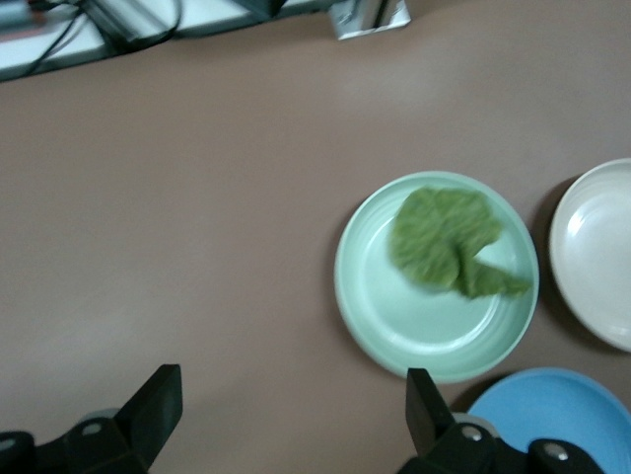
### At what distance from the camera does the mint plate located at <357, 297> appear? I need it in centimetres. Roughly is fine. Tell me briefly.
Depth: 37 cm.

### Tell which is farther away: the point at <592, 47> or the point at <116, 372>. Tell me briefly.
Looks like the point at <592, 47>.

### Give the depth of the point at <309, 84> relative to the camera. I need it in centimetres. Roughly is fine. Answer in a sentence.
The depth is 41 cm.

### Work out how far the lettuce located at <441, 240> is from the point at <116, 372>. I need it in centimetres. Roughly is fine. Tell me briefly.
approx 33 cm

### Distance of the pink-beige plate located at <596, 252> from the lens? I need it in centimetres. Roughly is fine. Tell me briefly.
Close to 41 cm.

### Could you check if the lettuce located at <441, 240> is closer to the camera than 76 cm?
yes

### Could you estimate how far the point at <614, 409> is from the camera? I need it in centimetres. Roughly is fine. Tell me briefly.
Close to 36 cm.

